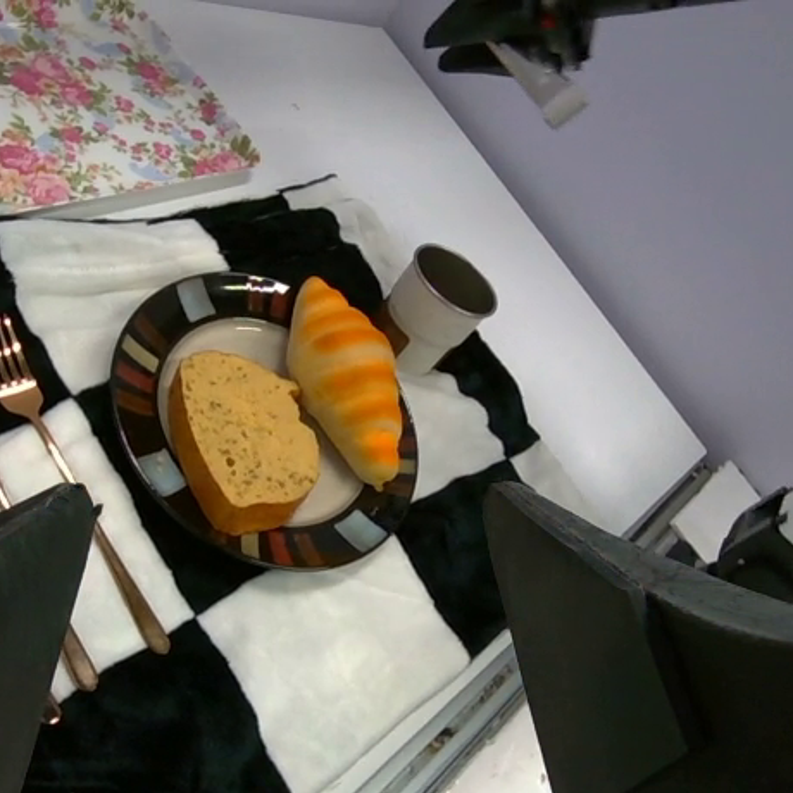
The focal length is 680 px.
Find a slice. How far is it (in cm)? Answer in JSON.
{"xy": [247, 452], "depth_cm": 40.5}
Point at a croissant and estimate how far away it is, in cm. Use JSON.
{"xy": [338, 357], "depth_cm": 44.8}
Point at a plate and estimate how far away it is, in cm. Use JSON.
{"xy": [224, 311], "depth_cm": 47.7}
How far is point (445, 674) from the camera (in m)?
0.435
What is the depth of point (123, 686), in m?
0.335
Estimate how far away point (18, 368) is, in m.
0.388
